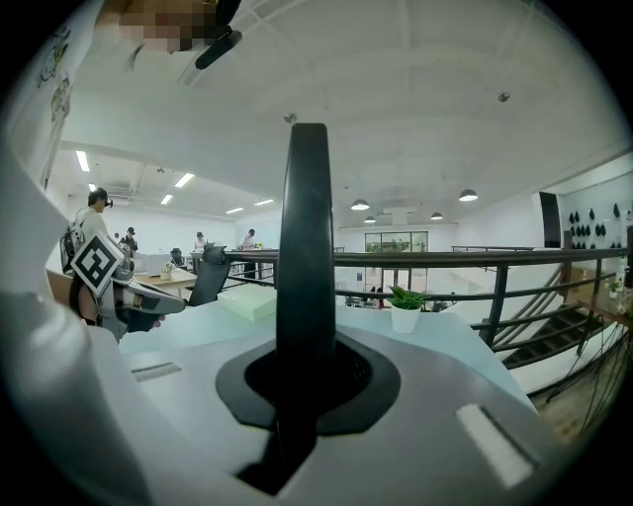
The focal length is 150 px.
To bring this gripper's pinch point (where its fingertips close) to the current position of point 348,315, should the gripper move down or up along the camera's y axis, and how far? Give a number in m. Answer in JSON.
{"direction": "down", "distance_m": 0.231}

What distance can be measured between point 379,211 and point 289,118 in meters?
4.90

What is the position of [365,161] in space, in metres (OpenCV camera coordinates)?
(1.279, -2.276, 3.396)

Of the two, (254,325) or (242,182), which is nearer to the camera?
(254,325)

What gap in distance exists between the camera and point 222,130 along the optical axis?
1500 millimetres

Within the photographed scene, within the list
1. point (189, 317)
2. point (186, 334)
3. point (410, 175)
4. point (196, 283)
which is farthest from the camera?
point (410, 175)

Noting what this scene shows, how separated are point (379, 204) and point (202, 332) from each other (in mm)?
6006

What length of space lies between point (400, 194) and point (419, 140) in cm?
228.9

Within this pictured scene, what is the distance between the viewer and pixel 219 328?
46.5 centimetres

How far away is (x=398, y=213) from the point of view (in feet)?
17.26

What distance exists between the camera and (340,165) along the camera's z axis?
3575mm

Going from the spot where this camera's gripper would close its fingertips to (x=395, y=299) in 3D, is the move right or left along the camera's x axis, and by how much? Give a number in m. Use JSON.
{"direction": "right", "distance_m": 0.278}

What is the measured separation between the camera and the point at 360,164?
138.10 inches

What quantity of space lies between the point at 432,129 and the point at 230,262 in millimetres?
4199

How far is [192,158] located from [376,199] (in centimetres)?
528.5

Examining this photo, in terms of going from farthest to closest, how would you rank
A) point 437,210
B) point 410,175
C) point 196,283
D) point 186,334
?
point 437,210 → point 410,175 → point 196,283 → point 186,334

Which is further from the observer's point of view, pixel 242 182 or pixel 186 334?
pixel 242 182

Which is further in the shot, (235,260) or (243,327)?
(235,260)

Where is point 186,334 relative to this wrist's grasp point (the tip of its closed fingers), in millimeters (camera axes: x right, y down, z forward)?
(-451, 247, 280)

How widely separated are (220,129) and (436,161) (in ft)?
15.54

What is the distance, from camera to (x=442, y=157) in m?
2.73

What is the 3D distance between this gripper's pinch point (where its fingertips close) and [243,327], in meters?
0.53

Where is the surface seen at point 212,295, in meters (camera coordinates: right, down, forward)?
(-0.831, 0.362, 1.031)

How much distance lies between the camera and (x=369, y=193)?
471.6cm

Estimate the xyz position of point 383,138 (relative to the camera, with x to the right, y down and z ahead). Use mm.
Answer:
(1470, -2422, 2634)

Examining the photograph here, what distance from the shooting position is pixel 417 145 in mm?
2617

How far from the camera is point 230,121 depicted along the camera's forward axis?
1453mm
